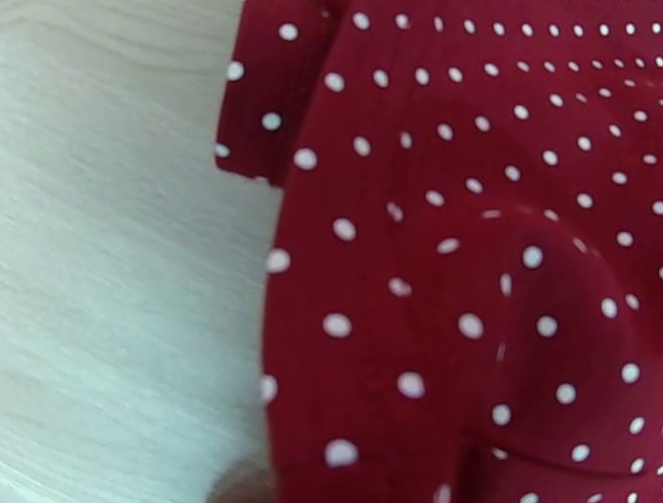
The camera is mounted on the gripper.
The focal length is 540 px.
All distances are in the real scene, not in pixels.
<question>Next, the distance between the point at <630, 257> and the point at <112, 304>. Use a full sentence.</question>
<answer>The 3D distance between the point at <630, 257> and the point at <112, 304> comes to 6.1 in.</answer>
<question>what depth is the point at <630, 257> at
Use a full sentence.</question>
<answer>The depth at the point at <630, 257> is 5.6 in.</answer>
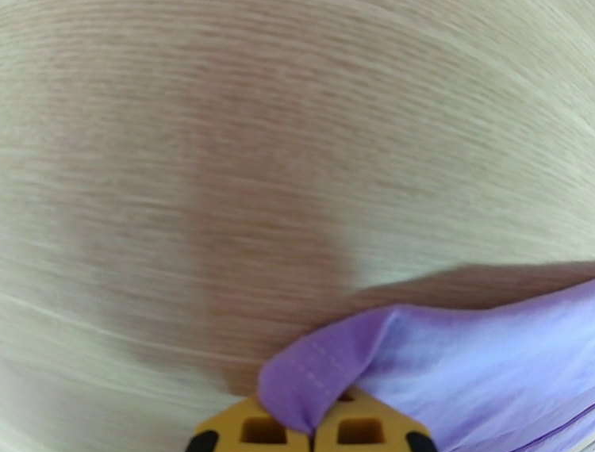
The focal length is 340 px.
<question>Next, the distance between the point at <424, 74> and the point at <43, 292>. Use a full sentence.</question>
<answer>The 3D distance between the point at <424, 74> and the point at <43, 292> comes to 4.4 in.</answer>
<question>what depth is the point at <571, 194> at
Use a full sentence.</question>
<answer>The depth at the point at <571, 194> is 2.9 in.</answer>
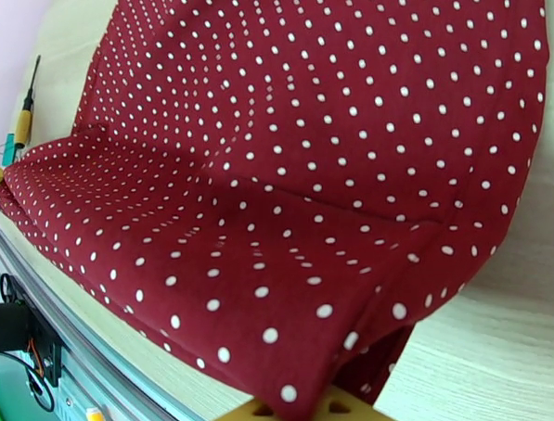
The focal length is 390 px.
<question>Next, the distance between the point at <488, 39> and the point at <368, 197>. Use a full sentence.</question>
<answer>The 3D distance between the point at <488, 39> and the point at <368, 197> comes to 3.6 in.</answer>
<question>what depth is the point at <134, 361> at
Use a full sentence.</question>
<answer>The depth at the point at <134, 361> is 10.8 in.</answer>
